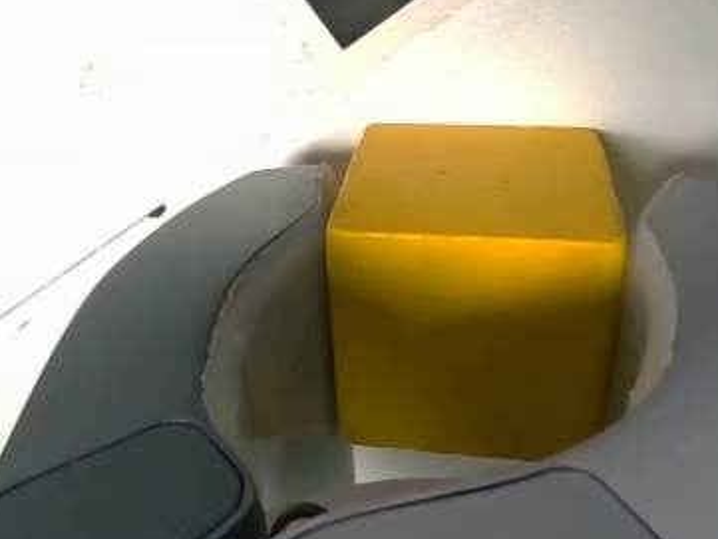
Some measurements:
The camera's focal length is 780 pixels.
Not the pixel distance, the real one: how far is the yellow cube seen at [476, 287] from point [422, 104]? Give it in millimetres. 43 mm
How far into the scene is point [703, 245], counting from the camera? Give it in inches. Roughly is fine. 4 in
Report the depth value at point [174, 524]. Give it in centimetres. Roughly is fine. 7 cm
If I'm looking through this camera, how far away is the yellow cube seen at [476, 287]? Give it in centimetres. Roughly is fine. 11 cm
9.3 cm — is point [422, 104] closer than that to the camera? Nope
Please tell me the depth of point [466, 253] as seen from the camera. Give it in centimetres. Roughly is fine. 10 cm
